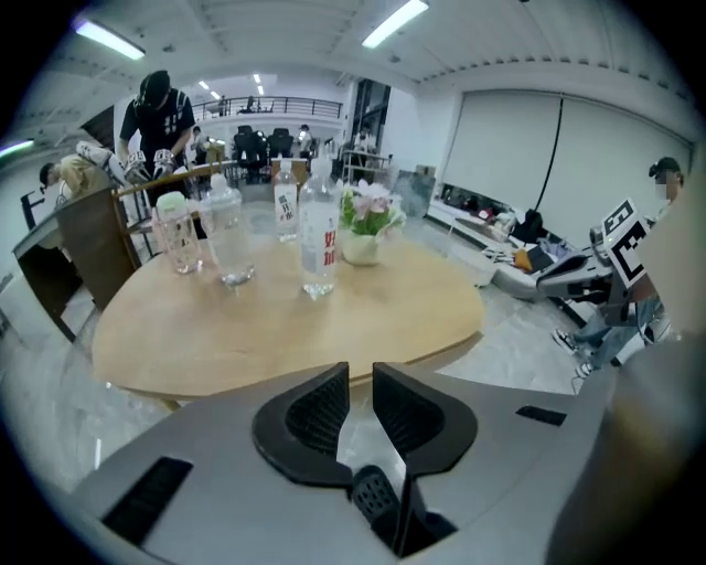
The surface at (x=254, y=139) sits 239 cm from the camera.
The surface at (x=437, y=315) sits 31 cm from the camera.
The surface at (x=434, y=192) sits 278 cm from the camera.
